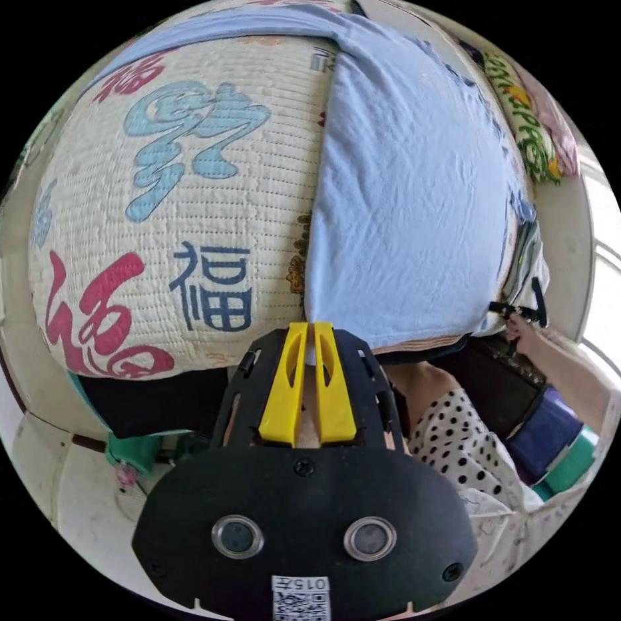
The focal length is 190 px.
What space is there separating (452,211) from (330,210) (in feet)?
0.735

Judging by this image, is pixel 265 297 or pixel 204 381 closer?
pixel 265 297

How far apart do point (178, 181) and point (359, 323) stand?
257 mm

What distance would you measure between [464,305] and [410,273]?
0.705 ft

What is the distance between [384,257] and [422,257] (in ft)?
0.244

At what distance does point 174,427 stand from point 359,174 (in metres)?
0.693

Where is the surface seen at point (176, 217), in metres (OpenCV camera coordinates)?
(-0.124, -0.087, 0.135)

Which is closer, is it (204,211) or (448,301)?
(204,211)

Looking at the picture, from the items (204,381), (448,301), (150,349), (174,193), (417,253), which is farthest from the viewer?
(204,381)

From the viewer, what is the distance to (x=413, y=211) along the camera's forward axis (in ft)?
0.668

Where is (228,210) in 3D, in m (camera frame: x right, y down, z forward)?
(-0.077, -0.095, 0.153)

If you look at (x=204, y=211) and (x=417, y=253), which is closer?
(x=204, y=211)

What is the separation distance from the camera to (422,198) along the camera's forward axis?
0.659 feet

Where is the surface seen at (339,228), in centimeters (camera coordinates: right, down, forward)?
(3.0, -8.6, 18.5)

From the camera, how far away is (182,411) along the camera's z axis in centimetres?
37.2

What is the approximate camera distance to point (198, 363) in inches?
7.83

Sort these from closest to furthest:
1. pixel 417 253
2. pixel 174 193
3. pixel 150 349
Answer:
pixel 174 193 → pixel 150 349 → pixel 417 253

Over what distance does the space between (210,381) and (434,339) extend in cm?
52.1

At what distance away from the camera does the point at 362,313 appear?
230 millimetres

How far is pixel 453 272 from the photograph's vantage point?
0.270m

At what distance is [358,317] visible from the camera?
0.230 meters

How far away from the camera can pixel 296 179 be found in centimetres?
16.6

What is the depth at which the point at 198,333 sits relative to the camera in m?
0.179
